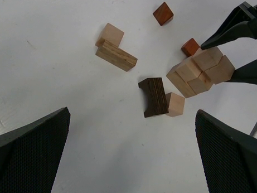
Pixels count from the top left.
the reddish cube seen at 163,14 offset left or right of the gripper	1.8 inches to the right
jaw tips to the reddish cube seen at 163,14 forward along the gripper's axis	11.3 inches
